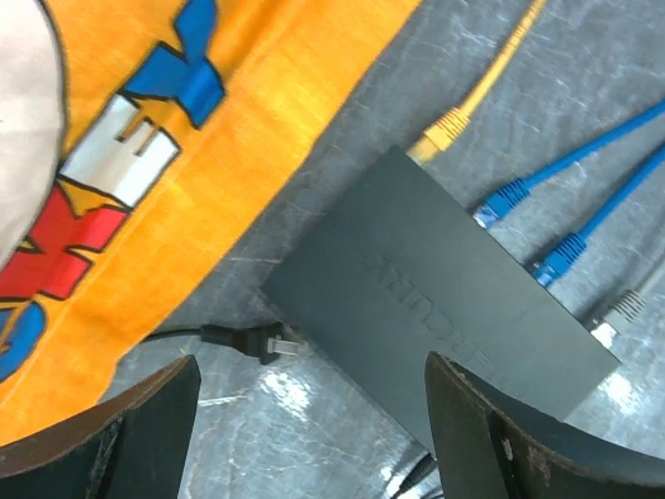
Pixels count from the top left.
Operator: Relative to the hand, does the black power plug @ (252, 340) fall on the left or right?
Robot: left
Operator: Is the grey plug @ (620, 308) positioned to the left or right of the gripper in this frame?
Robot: right
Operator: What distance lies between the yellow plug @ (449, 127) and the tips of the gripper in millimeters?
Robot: about 166 millimeters
